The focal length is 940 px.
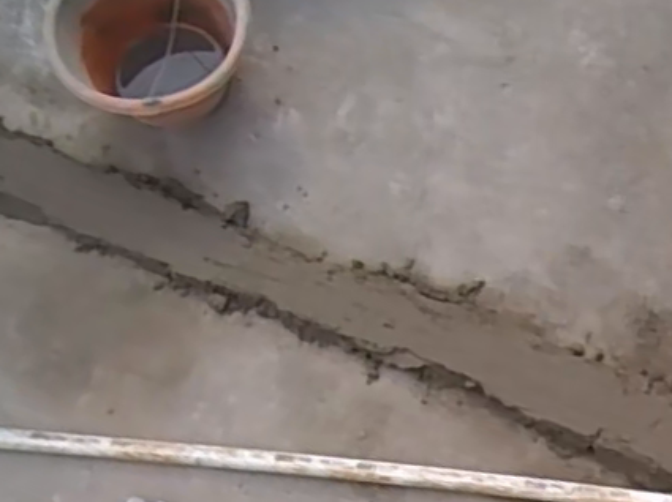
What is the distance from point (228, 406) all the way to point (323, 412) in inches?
5.14

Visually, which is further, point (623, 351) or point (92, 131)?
point (92, 131)

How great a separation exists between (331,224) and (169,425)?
352mm

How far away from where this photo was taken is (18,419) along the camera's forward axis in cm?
131.5

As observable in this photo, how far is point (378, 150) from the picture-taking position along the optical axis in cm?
136.3

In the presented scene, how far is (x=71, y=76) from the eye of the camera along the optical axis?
1.270 metres

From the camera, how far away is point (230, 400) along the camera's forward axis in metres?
1.282

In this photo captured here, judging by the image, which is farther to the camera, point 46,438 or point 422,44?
point 422,44

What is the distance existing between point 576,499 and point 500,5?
727 millimetres

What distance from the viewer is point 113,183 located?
134.4 centimetres

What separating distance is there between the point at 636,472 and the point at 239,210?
0.637 metres

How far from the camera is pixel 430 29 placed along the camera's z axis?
4.597ft

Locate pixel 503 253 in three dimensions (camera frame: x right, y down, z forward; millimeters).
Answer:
(237, 3, 1311)

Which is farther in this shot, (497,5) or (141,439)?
(497,5)

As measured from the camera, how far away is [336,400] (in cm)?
126.1

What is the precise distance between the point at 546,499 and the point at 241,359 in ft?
1.451

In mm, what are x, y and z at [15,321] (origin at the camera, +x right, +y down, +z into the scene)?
(-453, 99, 1349)

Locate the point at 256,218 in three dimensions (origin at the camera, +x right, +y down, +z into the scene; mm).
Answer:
(-110, -46, 1313)

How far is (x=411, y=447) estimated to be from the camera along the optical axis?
1.240 metres

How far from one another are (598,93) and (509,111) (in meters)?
0.133

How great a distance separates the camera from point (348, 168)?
1354mm
